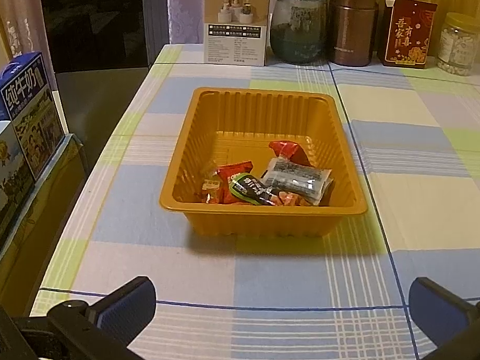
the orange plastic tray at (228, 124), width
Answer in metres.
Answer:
0.213 m
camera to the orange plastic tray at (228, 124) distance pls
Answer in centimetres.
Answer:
59.7 cm
